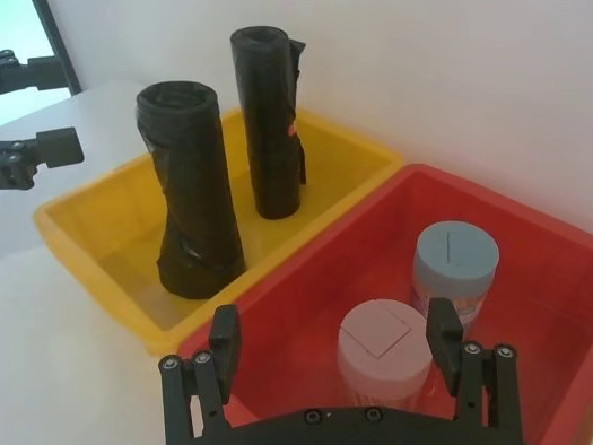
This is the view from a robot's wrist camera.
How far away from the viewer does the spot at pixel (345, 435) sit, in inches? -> Estimated at 4.2in.
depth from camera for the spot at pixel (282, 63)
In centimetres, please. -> I'd estimate 32.0cm.
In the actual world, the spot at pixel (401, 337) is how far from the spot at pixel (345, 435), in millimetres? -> 123mm
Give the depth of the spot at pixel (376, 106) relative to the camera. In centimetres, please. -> Close to 39.7cm.
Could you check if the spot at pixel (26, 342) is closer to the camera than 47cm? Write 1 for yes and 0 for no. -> 1
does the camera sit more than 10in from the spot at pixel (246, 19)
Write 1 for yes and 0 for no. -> 1
